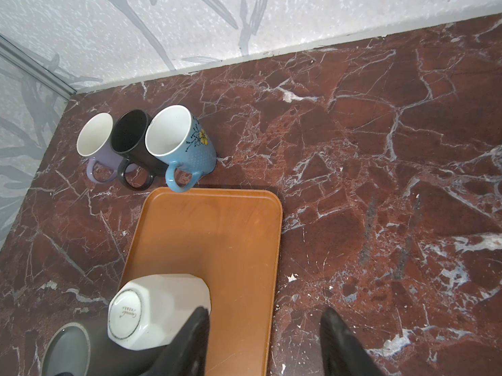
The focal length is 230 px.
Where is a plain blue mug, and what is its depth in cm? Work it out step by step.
Position in the image: (191, 145)
Opposite edges: (159, 159), (204, 132)
Size in pixels = sqrt((204 - 159)**2 + (159 - 132)**2) = 52 px
Real size ~ 7.6 cm
Distance from the camera = focal length * real size / size in pixels = 230 * 7.6 / 52 = 33.6 cm
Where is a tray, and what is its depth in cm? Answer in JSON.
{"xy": [207, 232], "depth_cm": 37.9}
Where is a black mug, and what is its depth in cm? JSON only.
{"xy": [128, 132], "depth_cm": 41.7}
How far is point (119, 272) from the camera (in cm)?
41.4
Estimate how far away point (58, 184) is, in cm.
55.8
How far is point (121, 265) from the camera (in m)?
0.42
